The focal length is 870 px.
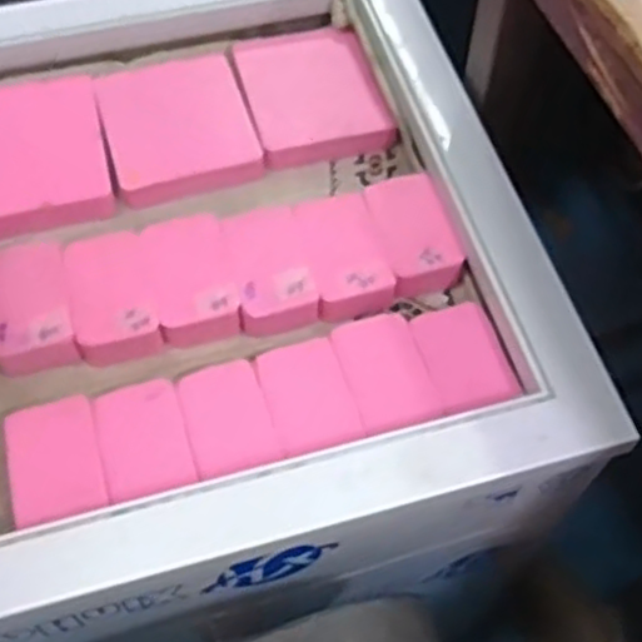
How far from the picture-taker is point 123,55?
1.990ft

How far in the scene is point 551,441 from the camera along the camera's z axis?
1.431ft

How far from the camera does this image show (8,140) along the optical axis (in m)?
0.56

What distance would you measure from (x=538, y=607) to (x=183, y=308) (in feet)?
1.96

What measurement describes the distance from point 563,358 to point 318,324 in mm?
143

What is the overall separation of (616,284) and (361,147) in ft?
2.13

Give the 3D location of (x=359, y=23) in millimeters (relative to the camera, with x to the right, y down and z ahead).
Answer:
(27, -207, 607)

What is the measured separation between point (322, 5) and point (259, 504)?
372 millimetres

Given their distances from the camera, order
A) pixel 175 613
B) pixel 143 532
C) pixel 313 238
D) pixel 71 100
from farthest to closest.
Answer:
pixel 71 100 → pixel 313 238 → pixel 175 613 → pixel 143 532

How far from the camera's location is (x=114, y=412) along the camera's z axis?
471mm

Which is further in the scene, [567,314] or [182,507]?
[567,314]

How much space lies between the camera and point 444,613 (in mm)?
718

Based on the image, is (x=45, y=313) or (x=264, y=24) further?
(x=264, y=24)

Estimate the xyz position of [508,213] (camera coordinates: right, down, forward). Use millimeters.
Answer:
(112, -64, 520)

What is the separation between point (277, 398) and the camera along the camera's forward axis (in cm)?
47.6

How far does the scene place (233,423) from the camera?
467 millimetres

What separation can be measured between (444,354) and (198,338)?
144 millimetres

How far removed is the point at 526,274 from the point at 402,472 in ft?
0.47

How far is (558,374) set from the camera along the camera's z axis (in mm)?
461

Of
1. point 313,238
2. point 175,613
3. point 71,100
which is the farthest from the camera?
point 71,100

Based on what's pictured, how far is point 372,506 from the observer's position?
0.42m

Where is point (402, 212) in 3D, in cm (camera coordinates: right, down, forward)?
(5.0, -6.7, 53.4)

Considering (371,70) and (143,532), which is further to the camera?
(371,70)
